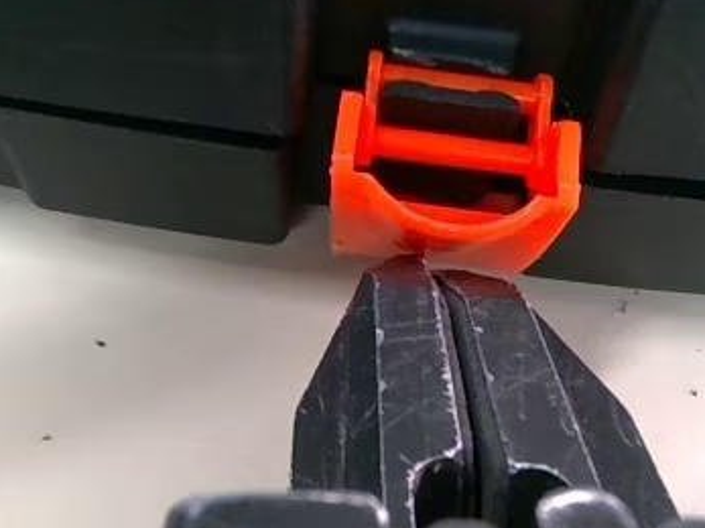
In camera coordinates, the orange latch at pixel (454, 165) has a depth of 8.6 cm.
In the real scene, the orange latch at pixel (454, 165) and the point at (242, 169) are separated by 3.0 cm, point to point.
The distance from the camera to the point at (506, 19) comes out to 8.8 cm.
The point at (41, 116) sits 9.9 cm from the camera.
